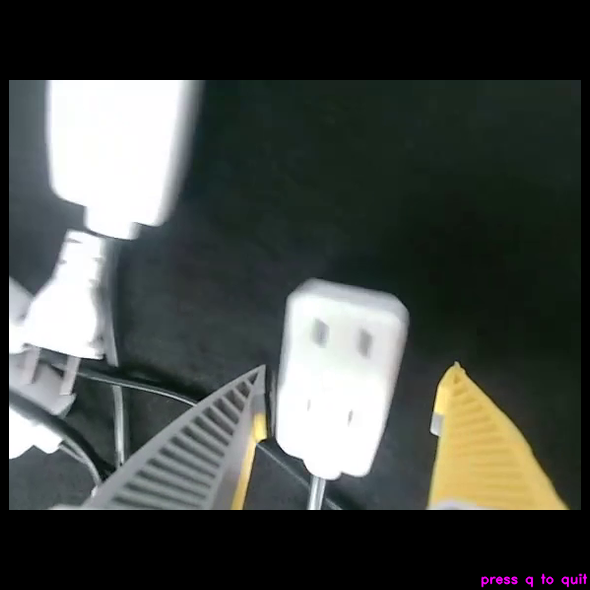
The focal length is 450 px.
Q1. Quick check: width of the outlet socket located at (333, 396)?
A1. 3.3 cm

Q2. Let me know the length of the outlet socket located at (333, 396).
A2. 6.0 cm

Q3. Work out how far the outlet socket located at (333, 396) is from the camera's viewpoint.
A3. 12.7 cm

